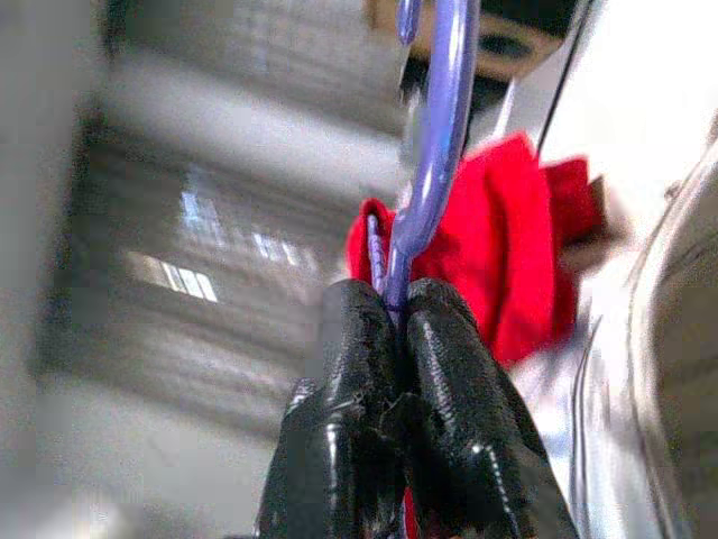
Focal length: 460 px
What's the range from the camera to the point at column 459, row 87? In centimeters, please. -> about 6.6 centimeters
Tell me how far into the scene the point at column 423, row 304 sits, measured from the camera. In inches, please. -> about 3.1 inches
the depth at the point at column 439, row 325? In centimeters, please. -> about 7.4 centimeters
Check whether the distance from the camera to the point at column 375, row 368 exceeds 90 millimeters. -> no
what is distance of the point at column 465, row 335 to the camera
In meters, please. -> about 0.071 meters
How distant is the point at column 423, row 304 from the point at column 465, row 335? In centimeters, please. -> about 1.1 centimeters
